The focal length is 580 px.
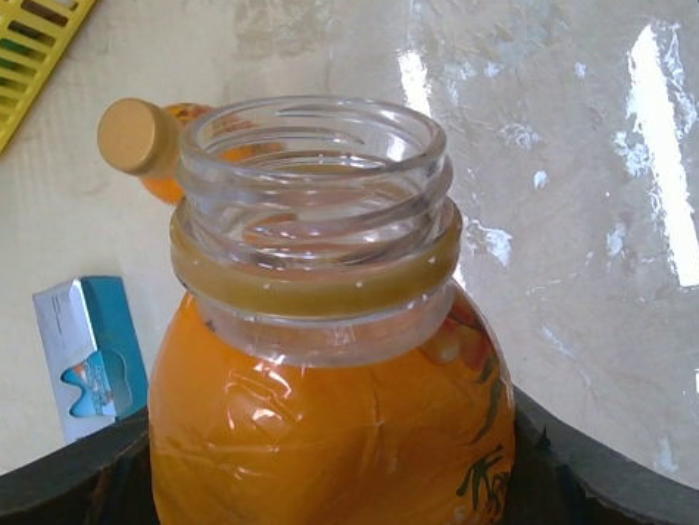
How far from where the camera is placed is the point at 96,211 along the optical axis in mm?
466

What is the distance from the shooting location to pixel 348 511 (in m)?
0.07

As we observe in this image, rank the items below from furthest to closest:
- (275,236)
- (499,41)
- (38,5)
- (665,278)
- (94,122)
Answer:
(94,122) > (38,5) > (499,41) > (665,278) > (275,236)

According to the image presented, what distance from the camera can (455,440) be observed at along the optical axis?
0.08 meters

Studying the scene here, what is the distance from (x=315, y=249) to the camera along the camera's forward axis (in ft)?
0.22

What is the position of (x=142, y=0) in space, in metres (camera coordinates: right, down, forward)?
(-0.160, -0.202, 0.460)

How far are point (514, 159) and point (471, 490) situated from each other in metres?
0.30

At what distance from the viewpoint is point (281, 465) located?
71mm

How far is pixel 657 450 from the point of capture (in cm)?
32.3

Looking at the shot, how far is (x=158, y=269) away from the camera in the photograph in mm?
445

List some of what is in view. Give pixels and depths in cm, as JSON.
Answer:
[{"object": "orange bottle", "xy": [324, 491], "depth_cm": 7.2}]

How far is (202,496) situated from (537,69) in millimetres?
349

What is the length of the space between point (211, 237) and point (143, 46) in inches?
17.52

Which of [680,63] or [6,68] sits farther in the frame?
[6,68]

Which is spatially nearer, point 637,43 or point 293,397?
point 293,397

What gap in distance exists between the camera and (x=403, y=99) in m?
0.39

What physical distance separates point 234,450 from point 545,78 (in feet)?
1.13

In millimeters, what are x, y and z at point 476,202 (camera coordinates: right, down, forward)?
(81, -39, 367)
